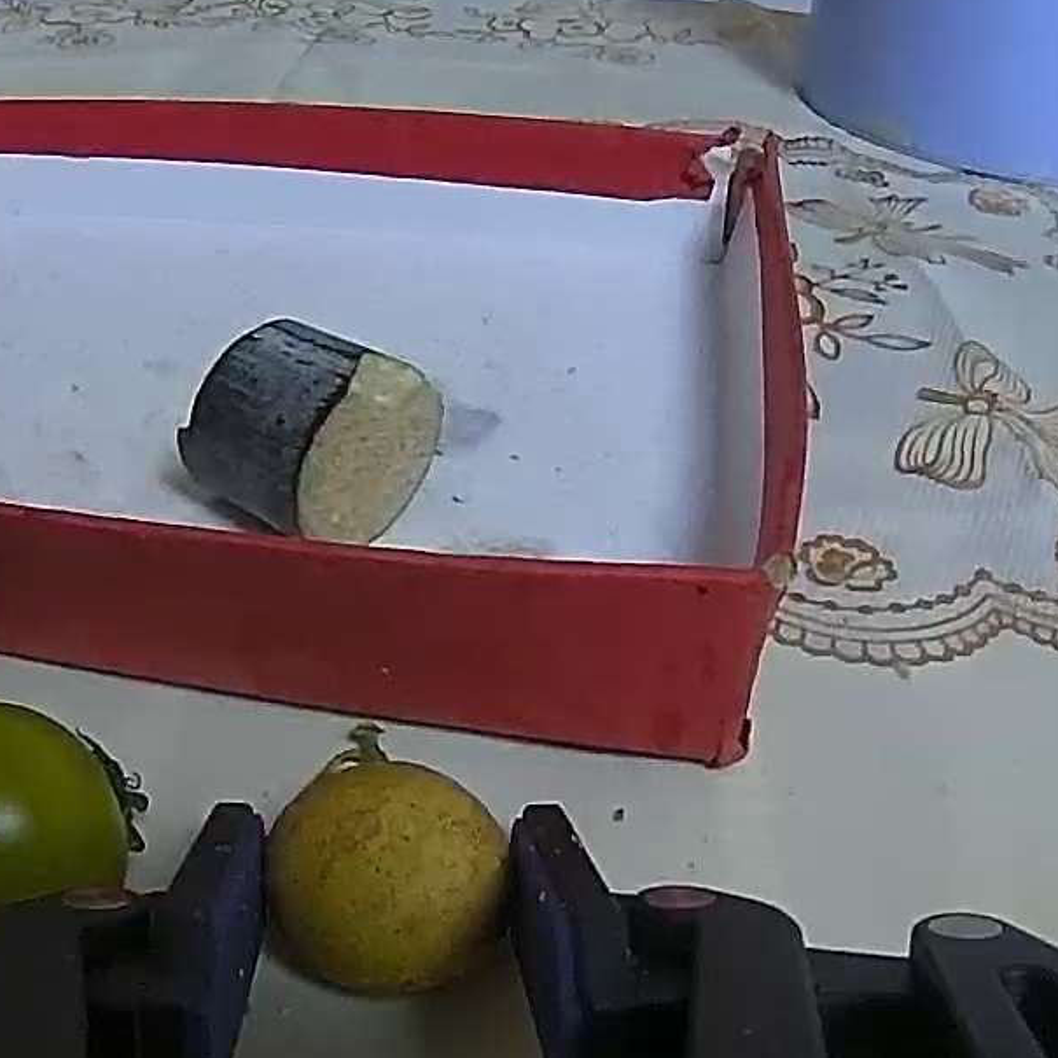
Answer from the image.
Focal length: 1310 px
Prompt: Which sits closer to the frame's right border: the yellow fruit at (x=392, y=878) or the blue kettle at (x=1013, y=2)?
Response: the blue kettle

Prompt: For the yellow fruit at (x=392, y=878) and the blue kettle at (x=1013, y=2) to be equally far from the camera by moving only the blue kettle at (x=1013, y=2), should the blue kettle at (x=1013, y=2) go toward the camera or away from the camera?
Response: toward the camera

Prompt: If both were moved onto an empty tray, which would take up more of its surface, the blue kettle at (x=1013, y=2) or the yellow fruit at (x=392, y=878)?
Response: the blue kettle

Prompt: If the image is read out row by row starting from the top, is the yellow fruit at (x=392, y=878) reached after the blue kettle at (x=1013, y=2)?
Response: yes

Prompt: Would it be wrong to call the blue kettle at (x=1013, y=2) the larger one compared with the yellow fruit at (x=392, y=878)?
Response: no

Prompt: After the wrist spins the camera 360 degrees about its viewing axis, where does the blue kettle at (x=1013, y=2) appear, right or left?
Response: right

